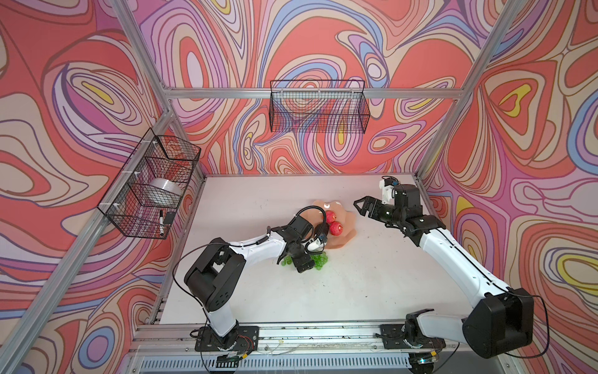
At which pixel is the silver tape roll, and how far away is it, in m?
(173, 189), 0.745 m
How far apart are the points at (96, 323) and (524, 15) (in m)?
1.532
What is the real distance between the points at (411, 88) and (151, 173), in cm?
105.9
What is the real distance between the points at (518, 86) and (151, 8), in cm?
117.9
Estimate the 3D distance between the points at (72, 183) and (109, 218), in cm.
11.8
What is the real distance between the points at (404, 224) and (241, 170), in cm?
91.0
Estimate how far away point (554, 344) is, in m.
0.610
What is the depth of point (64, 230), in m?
0.541
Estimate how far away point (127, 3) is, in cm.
70.4
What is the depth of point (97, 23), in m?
0.634
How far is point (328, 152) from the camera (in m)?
1.180
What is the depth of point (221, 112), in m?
1.001
